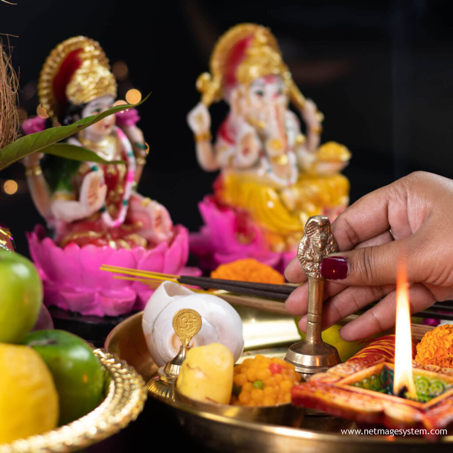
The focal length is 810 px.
The yellow sweet at (207, 374) is roughly 4 centimeters across.
Between the small brass bowl at (249, 412) and the white conch shell, the one that lies farther from the camera is the white conch shell.
The direct distance between the white conch shell at (209, 314) and the small brass bowl at (249, 412) works out to 13 centimeters.
As the crow flies, the green fruit in brass plate at (71, 371) to the yellow sweet at (207, 374) is 9 centimeters.
